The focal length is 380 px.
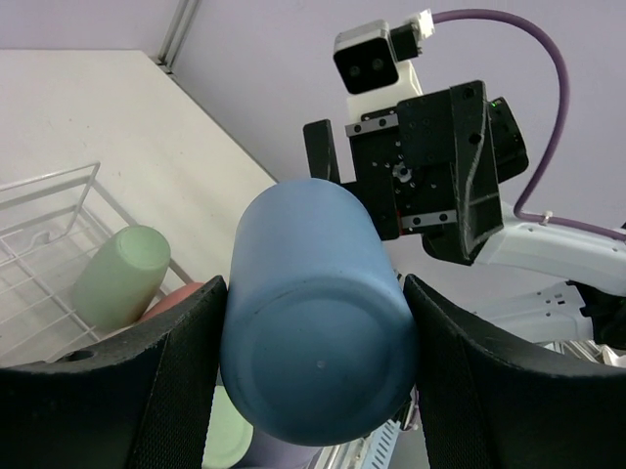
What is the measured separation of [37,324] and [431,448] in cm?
43.8

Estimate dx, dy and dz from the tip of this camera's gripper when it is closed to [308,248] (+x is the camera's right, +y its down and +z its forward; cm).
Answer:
(-0.2, -1.5, -2.7)

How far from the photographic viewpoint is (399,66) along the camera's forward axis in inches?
11.24

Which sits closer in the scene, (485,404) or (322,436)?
(485,404)

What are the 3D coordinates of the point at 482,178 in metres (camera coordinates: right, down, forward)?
(0.109, -0.039, 0.254)

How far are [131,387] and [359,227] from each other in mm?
98

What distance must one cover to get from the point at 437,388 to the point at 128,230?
339 millimetres

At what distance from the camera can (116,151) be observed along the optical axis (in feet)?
1.994

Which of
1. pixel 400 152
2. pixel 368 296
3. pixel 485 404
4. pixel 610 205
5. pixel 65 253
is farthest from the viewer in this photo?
pixel 610 205

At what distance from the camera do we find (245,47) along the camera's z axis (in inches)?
31.94

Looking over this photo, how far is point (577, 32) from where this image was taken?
583mm

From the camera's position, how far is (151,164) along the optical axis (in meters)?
0.635

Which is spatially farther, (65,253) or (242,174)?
(242,174)

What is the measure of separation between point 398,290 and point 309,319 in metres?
0.030

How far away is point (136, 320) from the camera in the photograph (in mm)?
419

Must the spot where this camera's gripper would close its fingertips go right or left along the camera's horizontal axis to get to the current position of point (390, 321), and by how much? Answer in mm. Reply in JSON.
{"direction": "right", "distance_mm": 23}

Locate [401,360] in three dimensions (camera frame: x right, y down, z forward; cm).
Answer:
(2.5, 3.7, 11.5)

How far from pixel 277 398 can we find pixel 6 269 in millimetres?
445

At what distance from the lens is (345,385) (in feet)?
0.374

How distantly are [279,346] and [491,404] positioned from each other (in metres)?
0.058

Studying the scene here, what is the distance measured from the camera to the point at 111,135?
0.621 metres

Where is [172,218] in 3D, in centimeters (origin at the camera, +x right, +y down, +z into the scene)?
(-22.7, -2.8, 59.3)

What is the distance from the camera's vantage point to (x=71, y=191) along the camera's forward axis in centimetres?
51.7

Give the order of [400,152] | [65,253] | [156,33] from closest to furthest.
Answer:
[400,152], [65,253], [156,33]

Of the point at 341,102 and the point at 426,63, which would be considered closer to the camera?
the point at 426,63

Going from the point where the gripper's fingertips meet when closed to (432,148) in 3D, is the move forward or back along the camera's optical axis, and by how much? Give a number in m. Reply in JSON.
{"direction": "forward", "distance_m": 0.124}

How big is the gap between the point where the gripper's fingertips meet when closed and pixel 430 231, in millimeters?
175
